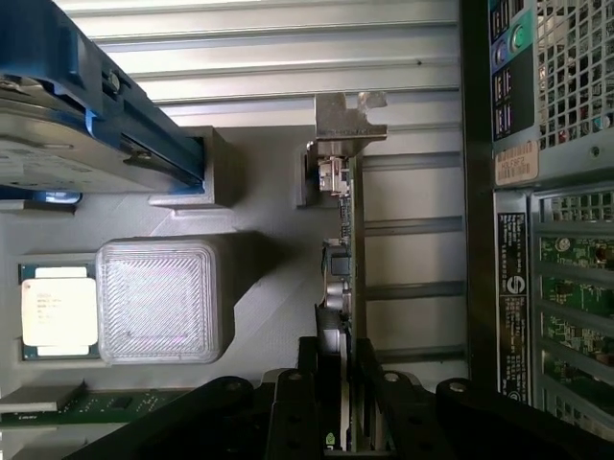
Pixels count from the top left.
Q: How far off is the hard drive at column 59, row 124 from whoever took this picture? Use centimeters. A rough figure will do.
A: About 9 cm from the camera.
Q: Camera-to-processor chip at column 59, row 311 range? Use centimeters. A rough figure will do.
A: It's 21 cm away.
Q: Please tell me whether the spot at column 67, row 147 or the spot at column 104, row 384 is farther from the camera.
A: That's the spot at column 104, row 384.
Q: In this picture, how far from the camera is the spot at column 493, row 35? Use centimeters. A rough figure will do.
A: Roughly 21 cm.
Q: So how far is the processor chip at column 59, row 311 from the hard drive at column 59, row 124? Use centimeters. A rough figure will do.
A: The distance is about 15 cm.
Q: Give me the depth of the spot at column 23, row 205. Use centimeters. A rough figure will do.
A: Its depth is about 18 cm.
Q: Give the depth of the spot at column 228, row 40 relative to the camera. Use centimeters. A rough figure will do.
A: Around 23 cm.
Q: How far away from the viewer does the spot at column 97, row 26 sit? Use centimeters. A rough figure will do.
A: Maybe 23 cm.
